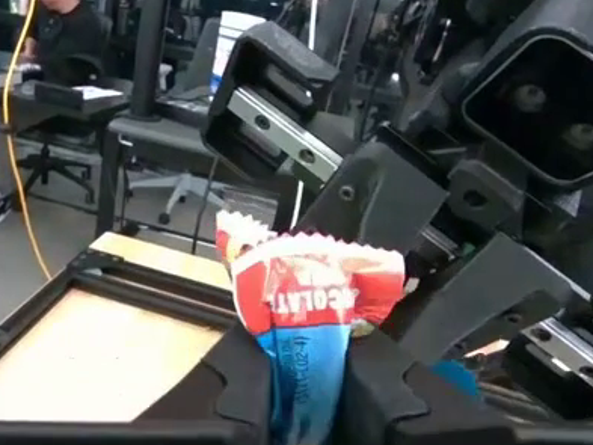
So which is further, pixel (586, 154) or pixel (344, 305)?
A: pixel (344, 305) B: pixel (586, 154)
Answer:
B: pixel (586, 154)
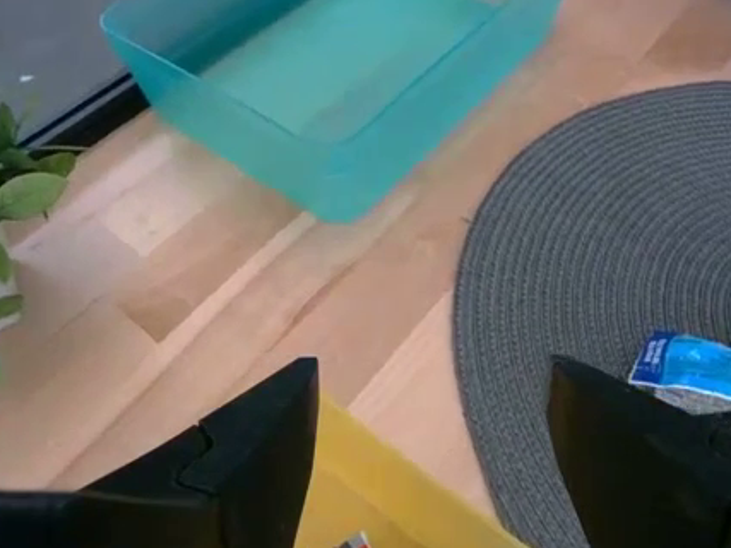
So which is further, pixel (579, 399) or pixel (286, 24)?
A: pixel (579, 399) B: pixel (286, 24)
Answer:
B: pixel (286, 24)
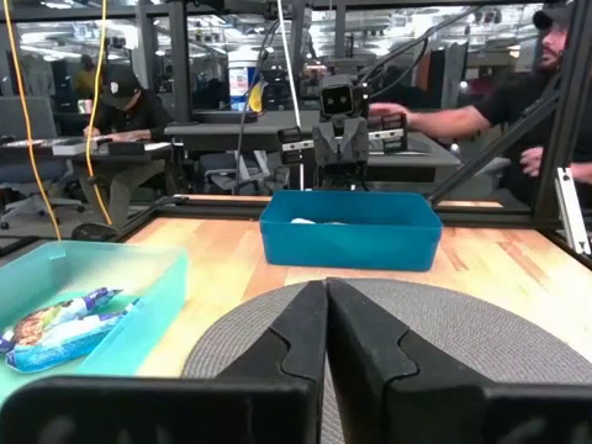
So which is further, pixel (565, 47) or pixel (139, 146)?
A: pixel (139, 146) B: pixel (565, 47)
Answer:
A: pixel (139, 146)
